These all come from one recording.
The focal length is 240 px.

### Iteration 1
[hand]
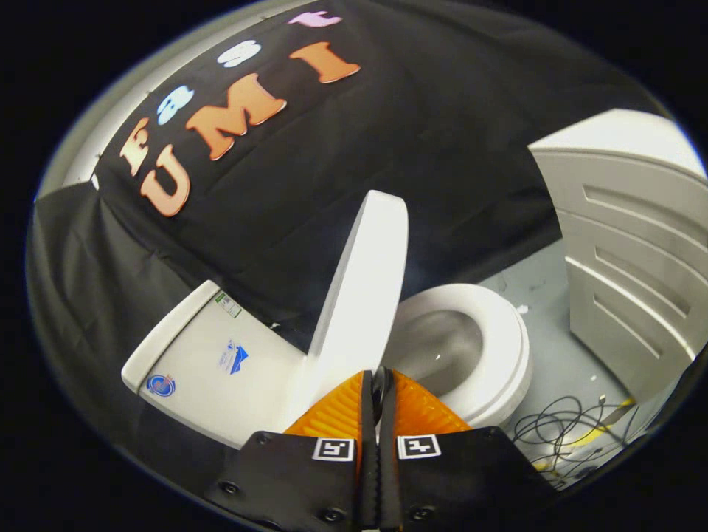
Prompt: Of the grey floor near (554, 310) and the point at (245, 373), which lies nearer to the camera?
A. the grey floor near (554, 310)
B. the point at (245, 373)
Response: B

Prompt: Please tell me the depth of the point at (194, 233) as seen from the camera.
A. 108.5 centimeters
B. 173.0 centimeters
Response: A


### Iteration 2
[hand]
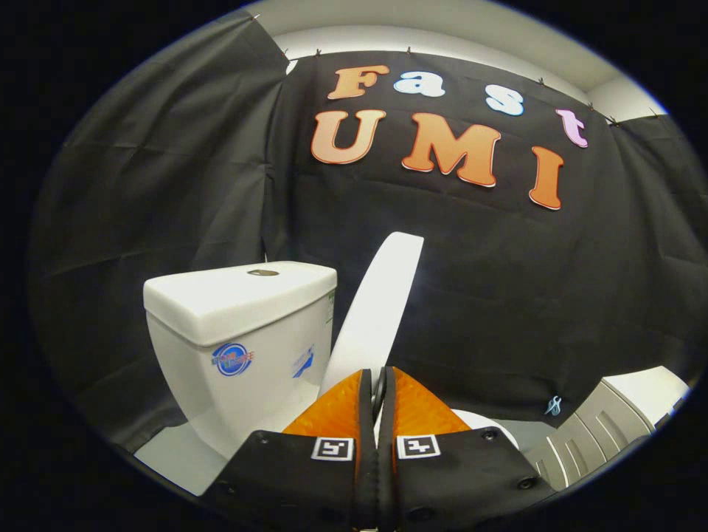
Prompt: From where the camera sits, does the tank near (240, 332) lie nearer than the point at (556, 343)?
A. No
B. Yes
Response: B

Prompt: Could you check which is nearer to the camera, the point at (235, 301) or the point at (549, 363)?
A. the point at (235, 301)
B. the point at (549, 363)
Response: A


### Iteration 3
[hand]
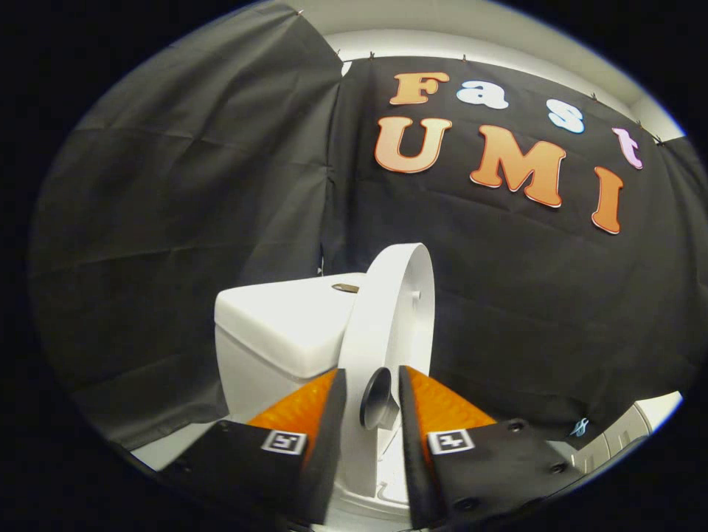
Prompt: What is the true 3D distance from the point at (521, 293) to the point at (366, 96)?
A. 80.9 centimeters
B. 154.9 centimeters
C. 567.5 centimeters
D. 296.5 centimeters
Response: B


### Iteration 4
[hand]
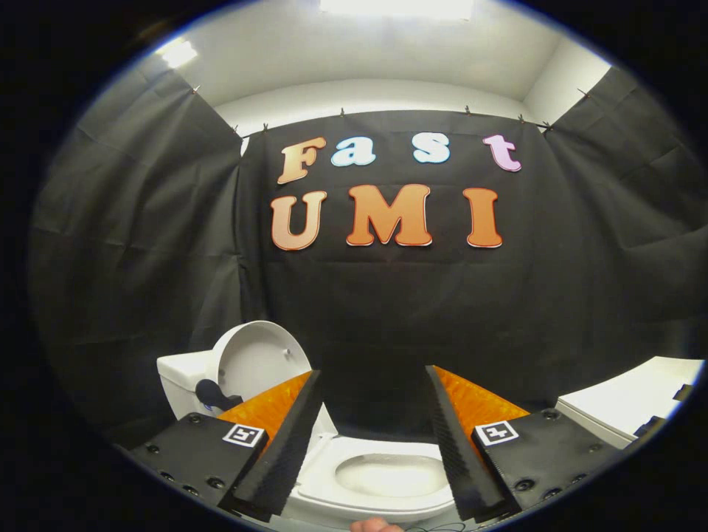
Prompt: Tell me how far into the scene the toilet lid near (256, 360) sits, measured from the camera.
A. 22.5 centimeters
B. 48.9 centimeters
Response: B

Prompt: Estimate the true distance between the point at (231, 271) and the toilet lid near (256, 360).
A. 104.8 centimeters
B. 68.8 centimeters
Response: A

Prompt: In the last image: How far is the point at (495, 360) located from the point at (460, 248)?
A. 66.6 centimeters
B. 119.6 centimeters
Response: A

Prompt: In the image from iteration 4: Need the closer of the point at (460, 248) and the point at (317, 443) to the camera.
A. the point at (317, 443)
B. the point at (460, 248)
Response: A

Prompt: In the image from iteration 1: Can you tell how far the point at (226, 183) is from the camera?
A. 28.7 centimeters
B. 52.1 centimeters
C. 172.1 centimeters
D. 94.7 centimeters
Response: D

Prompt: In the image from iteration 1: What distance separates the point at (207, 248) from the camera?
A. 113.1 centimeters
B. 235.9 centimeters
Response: A

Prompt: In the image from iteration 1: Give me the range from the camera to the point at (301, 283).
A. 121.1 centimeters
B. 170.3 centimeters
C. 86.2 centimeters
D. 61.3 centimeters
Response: A

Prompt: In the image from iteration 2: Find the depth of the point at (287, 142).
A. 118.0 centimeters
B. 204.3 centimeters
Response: A

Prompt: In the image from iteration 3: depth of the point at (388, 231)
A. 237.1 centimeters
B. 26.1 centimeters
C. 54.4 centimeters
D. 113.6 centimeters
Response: D

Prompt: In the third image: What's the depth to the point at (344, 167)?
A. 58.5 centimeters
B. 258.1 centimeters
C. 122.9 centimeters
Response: C

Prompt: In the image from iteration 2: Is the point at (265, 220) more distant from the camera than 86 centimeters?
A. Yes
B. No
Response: A

